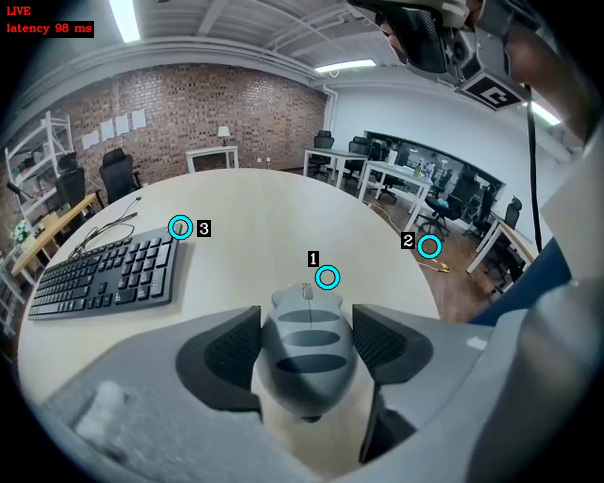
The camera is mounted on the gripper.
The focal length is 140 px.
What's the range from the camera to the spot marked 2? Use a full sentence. In this image, the depth of the spot marked 2 is roughly 1.542 m.
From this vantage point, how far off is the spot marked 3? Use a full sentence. The spot marked 3 lies at roughly 0.173 m from the camera.
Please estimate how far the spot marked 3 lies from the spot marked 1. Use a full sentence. The distance separating the spot marked 3 and the spot marked 1 is roughly 0.222 m.
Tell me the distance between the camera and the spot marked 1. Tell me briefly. The spot marked 1 is at a depth of 0.167 m.
